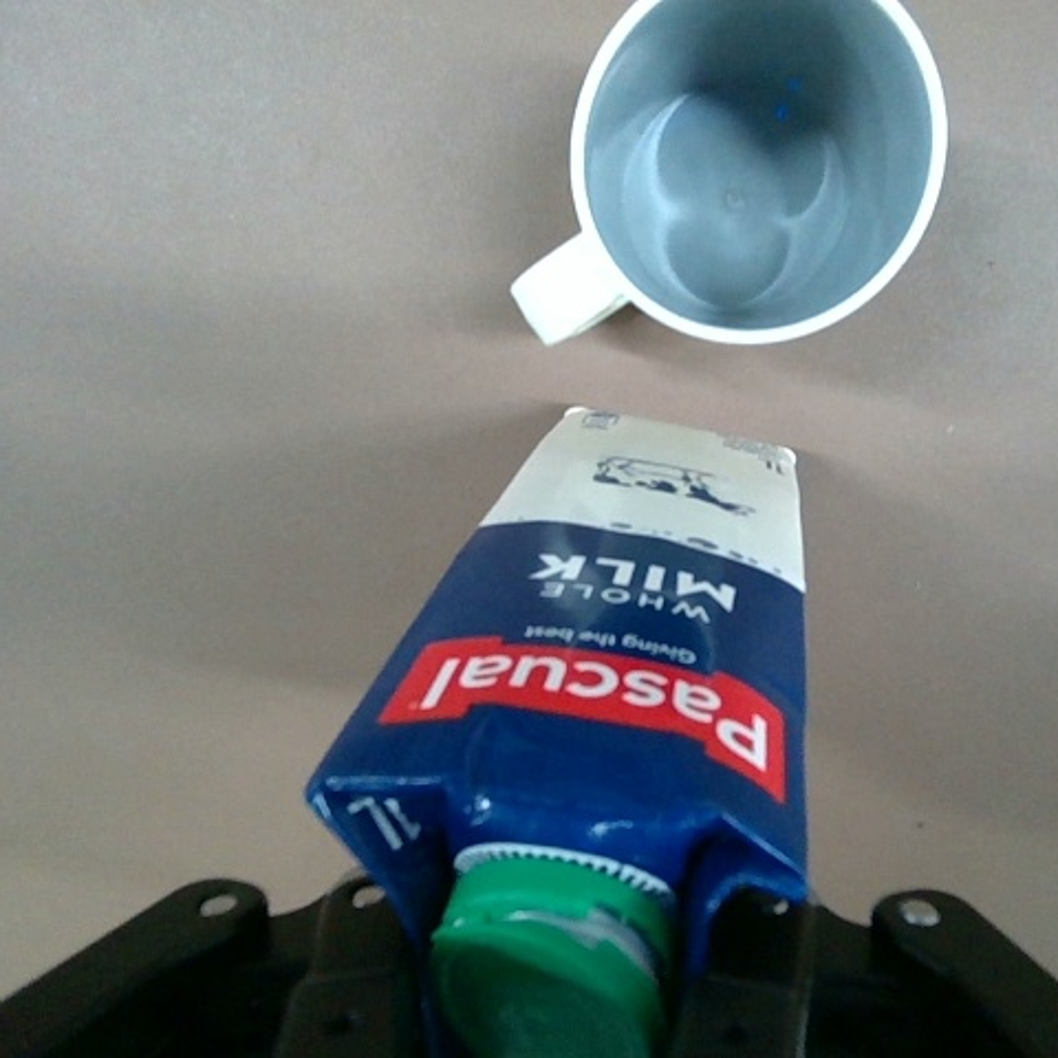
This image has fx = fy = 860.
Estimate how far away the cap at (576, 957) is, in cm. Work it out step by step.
Actual size ≈ 2.8 cm
Opposite edges: (433, 957), (668, 957)
Apparent size = 668 - 433 = 235 px
Depth = focal length * actual size / apparent size = 860 * 2.8 / 235 = 10.2 cm
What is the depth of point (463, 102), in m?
0.270
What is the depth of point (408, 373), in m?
0.294
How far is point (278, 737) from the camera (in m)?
0.336
